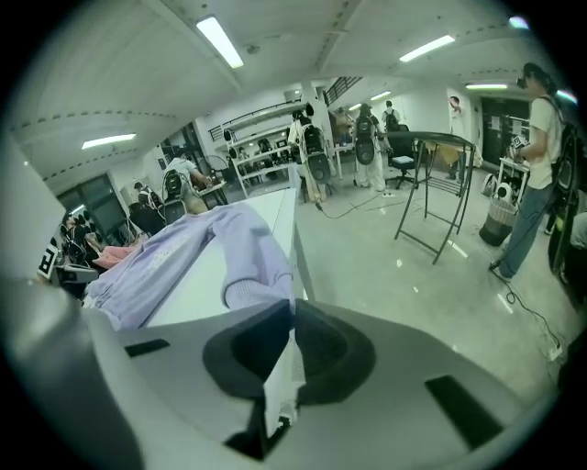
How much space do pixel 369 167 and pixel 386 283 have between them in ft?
7.27

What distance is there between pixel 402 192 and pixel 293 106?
275.8 centimetres

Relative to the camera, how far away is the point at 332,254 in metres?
1.31

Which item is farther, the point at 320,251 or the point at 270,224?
the point at 320,251

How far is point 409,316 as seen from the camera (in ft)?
2.18

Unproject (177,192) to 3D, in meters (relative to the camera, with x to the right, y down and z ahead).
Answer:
(-1.391, -0.487, 1.369)

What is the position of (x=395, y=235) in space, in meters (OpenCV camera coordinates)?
(1.053, 0.032, 1.217)

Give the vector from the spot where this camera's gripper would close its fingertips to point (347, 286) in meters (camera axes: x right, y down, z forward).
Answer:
(0.430, 0.365, 0.875)

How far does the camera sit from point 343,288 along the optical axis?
3.200 feet

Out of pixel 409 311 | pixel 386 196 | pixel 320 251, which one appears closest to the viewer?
pixel 409 311

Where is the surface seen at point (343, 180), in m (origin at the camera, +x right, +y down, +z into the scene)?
(1.214, -1.227, 3.049)

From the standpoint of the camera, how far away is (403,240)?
1.19m

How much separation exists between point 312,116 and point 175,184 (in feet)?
9.23

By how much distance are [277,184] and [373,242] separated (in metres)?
2.92

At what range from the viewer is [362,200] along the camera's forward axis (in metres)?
2.05

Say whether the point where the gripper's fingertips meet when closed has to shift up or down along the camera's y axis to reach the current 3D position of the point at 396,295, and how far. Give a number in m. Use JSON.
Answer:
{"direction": "down", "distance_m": 0.401}

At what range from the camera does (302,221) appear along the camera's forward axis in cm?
198.2

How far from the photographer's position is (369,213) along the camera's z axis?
1.71 metres

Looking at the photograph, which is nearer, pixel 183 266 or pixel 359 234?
pixel 183 266

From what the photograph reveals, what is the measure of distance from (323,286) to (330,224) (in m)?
0.91

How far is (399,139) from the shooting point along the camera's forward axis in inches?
73.62

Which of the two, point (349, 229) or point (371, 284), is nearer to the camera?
point (371, 284)

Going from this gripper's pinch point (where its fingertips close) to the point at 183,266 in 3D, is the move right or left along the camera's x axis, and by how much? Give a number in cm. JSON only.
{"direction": "left", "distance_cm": 25.4}

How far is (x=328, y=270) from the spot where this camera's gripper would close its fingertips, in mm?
1157

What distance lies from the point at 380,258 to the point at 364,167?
200.7 centimetres

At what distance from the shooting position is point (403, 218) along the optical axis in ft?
3.62

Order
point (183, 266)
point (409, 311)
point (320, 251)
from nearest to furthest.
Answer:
point (183, 266) < point (409, 311) < point (320, 251)
